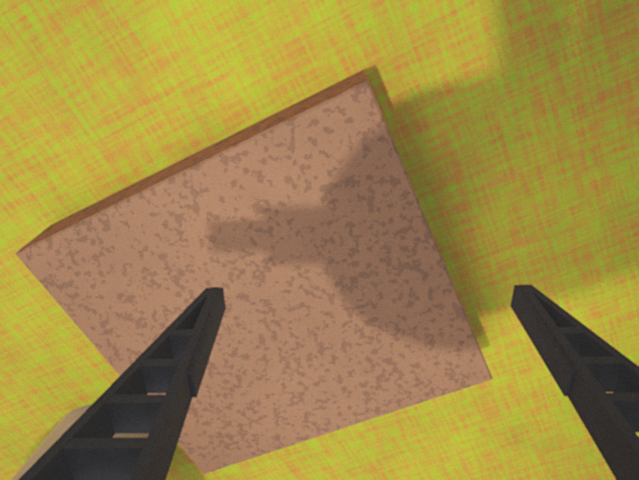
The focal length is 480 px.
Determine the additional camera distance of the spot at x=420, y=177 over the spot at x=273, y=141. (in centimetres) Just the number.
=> 3.3
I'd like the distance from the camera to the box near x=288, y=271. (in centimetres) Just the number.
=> 17.9
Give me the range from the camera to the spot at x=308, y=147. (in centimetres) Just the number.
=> 15.8
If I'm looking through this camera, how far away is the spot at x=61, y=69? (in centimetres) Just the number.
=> 17.5
